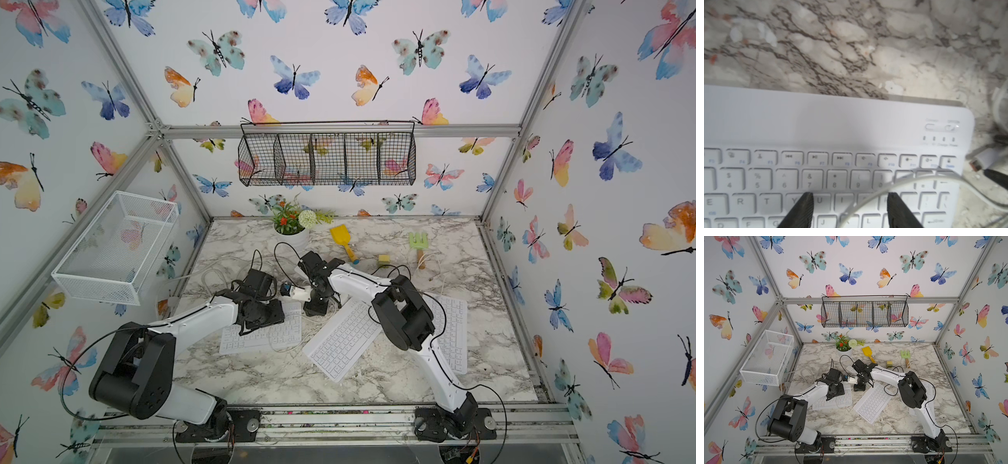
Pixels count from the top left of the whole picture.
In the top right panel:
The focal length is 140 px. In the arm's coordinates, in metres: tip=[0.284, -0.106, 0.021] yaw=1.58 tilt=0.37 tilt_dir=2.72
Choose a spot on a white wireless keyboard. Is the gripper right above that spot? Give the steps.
White wireless keyboard: pixel (799, 126)
Spot straight below the gripper: (847, 189)
Gap right in the picture ≈ -0.033 m
Gap up in the picture ≈ 0.046 m
Picture right, in the arm's axes = (cos(yaw), sin(yaw)) = (cos(1.58), sin(1.58)) = (-0.009, 1.000)
Picture up, in the arm's axes = (-sin(yaw), cos(yaw)) = (-1.000, -0.009)
Move = gap right * picture right + gap up * picture up = -0.033 * (-0.009, 1.000) + 0.046 * (-1.000, -0.009) = (-0.046, -0.033) m
New position = tip + move = (0.284, -0.106) + (-0.046, -0.033) = (0.238, -0.139) m
Length of the move = sqrt((-0.046)^2 + (-0.033)^2) = 0.057 m
Lined up (within 0.02 m)? 0.057 >= 0.02, so no
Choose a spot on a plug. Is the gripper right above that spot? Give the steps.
Plug: pixel (987, 159)
Spot straight below the gripper: (847, 189)
Gap right in the picture ≈ 0.122 m
Gap up in the picture ≈ 0.014 m
Picture right, in the arm's axes = (cos(yaw), sin(yaw)) = (cos(1.58), sin(1.58)) = (-0.009, 1.000)
Picture up, in the arm's axes = (-sin(yaw), cos(yaw)) = (-1.000, -0.009)
Move = gap right * picture right + gap up * picture up = 0.122 * (-0.009, 1.000) + 0.014 * (-1.000, -0.009) = (-0.015, 0.122) m
New position = tip + move = (0.284, -0.106) + (-0.015, 0.122) = (0.269, 0.016) m
Length of the move = sqrt((-0.015)^2 + 0.122^2) = 0.123 m
Lined up (within 0.02 m)? 0.123 >= 0.02, so no
